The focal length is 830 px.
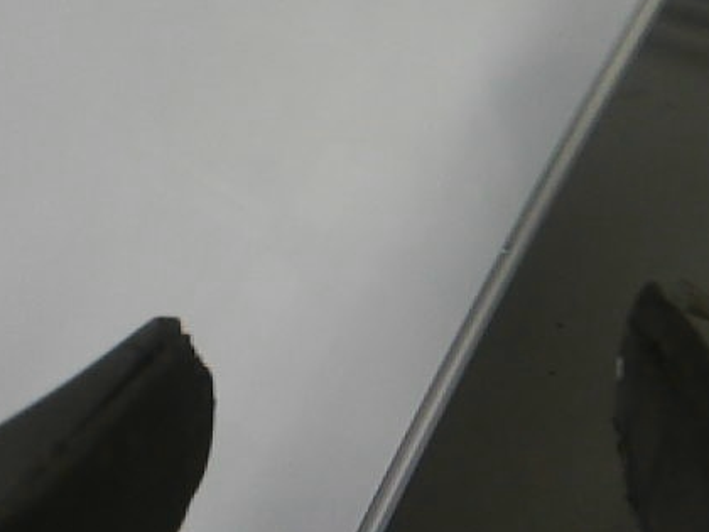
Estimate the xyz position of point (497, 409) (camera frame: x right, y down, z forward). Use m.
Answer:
(0.198, 0.198, 1.160)

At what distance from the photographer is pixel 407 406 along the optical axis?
0.469 m

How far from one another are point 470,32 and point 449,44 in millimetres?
16

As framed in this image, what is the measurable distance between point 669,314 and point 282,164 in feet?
1.002

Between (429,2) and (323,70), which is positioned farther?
(429,2)

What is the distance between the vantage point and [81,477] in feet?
0.283

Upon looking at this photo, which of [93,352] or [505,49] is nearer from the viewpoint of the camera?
[93,352]

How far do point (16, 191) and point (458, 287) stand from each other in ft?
0.787

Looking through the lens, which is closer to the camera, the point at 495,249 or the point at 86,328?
the point at 86,328

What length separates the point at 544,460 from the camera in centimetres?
112.3

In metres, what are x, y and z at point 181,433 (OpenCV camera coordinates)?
(-0.022, 0.021, 0.112)

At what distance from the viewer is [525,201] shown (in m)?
0.496

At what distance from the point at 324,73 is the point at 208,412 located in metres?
0.302

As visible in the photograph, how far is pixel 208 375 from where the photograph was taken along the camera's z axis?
0.397 feet

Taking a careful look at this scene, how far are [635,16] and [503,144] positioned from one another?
13.8 cm

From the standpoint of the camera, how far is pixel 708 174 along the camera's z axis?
116.9cm

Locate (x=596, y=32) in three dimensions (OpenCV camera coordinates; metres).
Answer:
(0.152, -0.146, 0.503)

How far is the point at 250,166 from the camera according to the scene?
389mm

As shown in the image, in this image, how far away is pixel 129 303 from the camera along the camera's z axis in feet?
1.215

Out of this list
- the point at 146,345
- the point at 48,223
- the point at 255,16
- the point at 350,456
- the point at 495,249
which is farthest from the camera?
the point at 495,249

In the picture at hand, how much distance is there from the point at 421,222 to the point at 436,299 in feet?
0.154

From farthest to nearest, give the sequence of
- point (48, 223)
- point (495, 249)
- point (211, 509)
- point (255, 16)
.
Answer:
1. point (495, 249)
2. point (211, 509)
3. point (255, 16)
4. point (48, 223)

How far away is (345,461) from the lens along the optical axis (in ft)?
1.478
